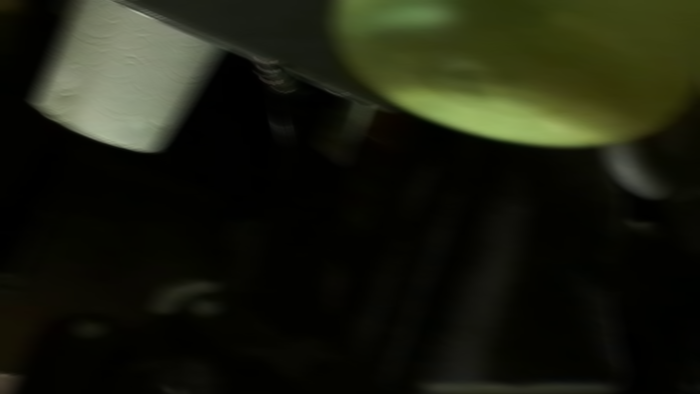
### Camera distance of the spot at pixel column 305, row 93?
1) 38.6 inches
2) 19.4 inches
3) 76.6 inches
2

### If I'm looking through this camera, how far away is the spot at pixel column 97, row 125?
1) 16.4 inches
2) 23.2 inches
2

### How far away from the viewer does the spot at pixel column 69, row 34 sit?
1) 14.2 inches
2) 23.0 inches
2

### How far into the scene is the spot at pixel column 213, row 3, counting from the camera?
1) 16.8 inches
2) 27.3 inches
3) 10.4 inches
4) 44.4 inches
1

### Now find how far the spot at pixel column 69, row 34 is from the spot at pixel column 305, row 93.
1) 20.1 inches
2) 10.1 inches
2

